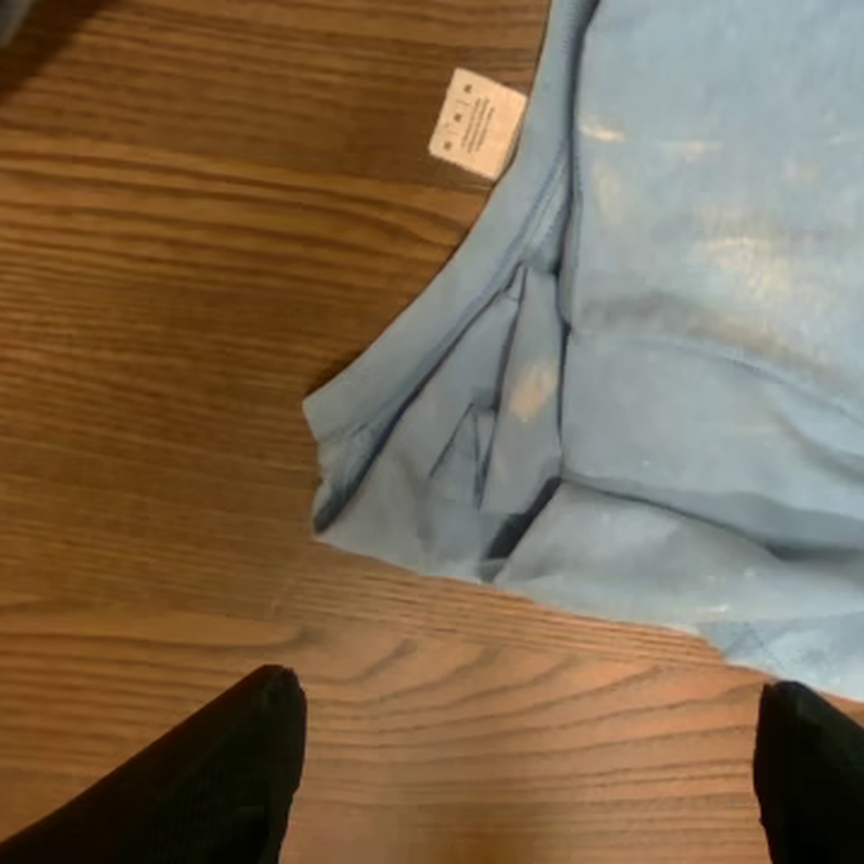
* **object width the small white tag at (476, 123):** 2.4 centimeters
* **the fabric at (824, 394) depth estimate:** 26.3 centimeters
